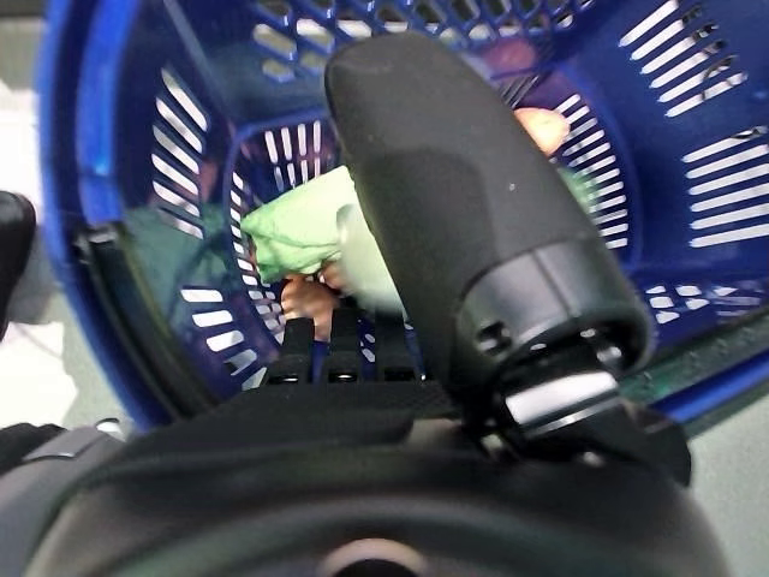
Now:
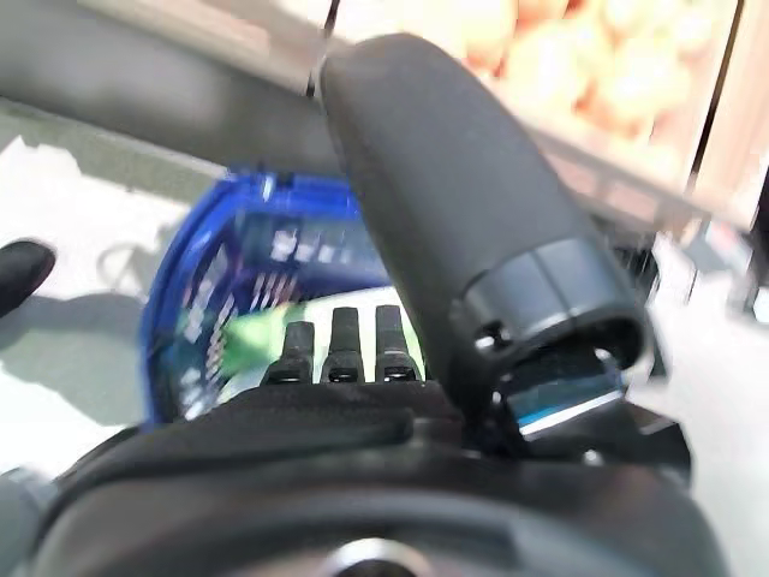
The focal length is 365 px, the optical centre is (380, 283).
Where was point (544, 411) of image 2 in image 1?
moved
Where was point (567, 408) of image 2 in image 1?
moved
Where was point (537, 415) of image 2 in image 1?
moved
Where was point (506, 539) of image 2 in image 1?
on the gripper
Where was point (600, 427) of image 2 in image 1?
on the gripper
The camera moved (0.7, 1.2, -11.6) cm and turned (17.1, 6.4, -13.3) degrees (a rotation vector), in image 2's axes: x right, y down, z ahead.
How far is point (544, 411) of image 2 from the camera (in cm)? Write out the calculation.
Same point in image 1: it moved, so can't triangulate
Depth ~ 5.3 cm
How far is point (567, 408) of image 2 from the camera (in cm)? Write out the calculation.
Same point in image 1: it moved, so can't triangulate
Depth ~ 5.3 cm
